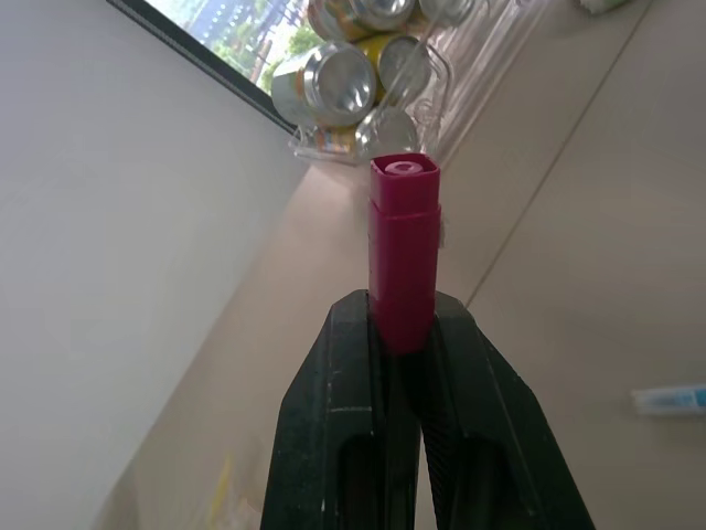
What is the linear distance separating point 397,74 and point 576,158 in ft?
0.466

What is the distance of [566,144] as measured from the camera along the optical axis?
282mm

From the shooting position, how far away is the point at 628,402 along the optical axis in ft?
0.596

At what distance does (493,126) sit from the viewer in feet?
1.148

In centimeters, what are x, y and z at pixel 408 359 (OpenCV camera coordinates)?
(1.0, 1.6, 7.6)

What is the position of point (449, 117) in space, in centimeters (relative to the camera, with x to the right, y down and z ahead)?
(8.0, -12.3, 35.5)

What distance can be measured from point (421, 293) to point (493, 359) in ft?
0.050

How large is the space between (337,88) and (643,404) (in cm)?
27.1

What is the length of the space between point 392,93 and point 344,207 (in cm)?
17.8

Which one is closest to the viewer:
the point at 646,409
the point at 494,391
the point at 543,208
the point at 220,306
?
the point at 494,391

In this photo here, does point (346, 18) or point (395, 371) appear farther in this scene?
point (346, 18)

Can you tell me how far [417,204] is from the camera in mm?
66

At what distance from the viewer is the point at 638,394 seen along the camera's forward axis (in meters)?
0.180

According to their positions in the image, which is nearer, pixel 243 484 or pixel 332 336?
pixel 332 336

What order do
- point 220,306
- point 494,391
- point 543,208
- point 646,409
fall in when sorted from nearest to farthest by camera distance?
point 494,391 → point 646,409 → point 543,208 → point 220,306

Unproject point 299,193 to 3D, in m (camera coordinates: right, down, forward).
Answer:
(-0.077, -0.110, 0.644)

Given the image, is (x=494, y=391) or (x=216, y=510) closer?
(x=494, y=391)

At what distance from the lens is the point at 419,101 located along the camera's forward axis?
33.0 centimetres

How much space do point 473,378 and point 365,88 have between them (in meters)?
0.295

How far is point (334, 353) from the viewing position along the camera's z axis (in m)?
0.068

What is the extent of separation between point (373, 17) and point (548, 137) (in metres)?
0.167

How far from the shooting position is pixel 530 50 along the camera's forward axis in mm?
359

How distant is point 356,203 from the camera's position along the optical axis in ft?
1.531
